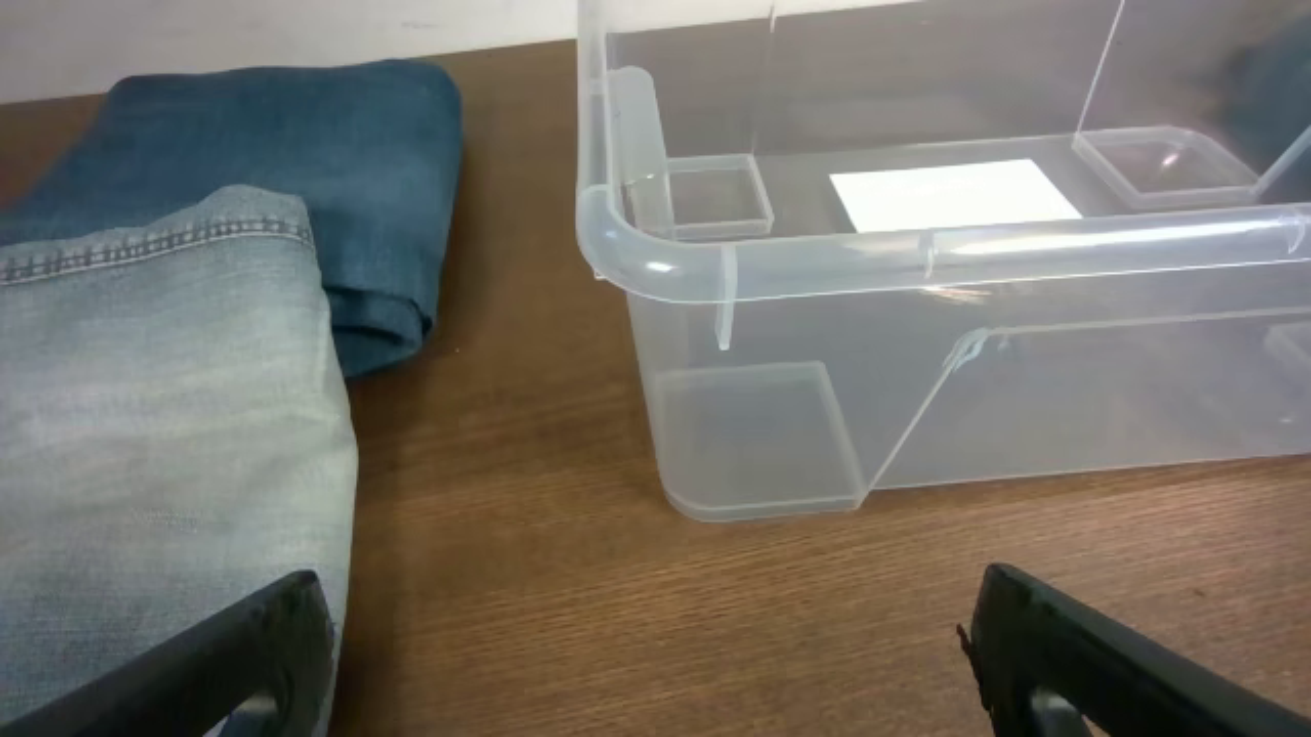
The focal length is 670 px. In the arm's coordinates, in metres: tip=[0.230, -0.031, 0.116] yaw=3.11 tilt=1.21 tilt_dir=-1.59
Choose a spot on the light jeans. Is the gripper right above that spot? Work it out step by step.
Light jeans: at (144, 451)
Spot straight below the gripper: below the picture
Offset right in the picture ≈ -0.180 m
Offset up in the picture ≈ 0.093 m
Picture right, in the arm's axes = (cos(yaw), sin(yaw)) = (cos(3.11), sin(3.11)) = (-1.000, 0.032)
Picture up, in the arm's axes = (-sin(yaw), cos(yaw)) = (-0.032, -1.000)
Move = offset right · picture right + offset up · picture up = -0.180 · (-1.000, 0.032) + 0.093 · (-0.032, -1.000) = (0.177, -0.099) m
Goal = tip + move = (0.230, -0.031) + (0.177, -0.099) = (0.407, -0.130) m
Length of the move = √(0.177² + (-0.099)²) = 0.203 m
Lined up (within 0.02 m)? 0.203 ≥ 0.02, so no
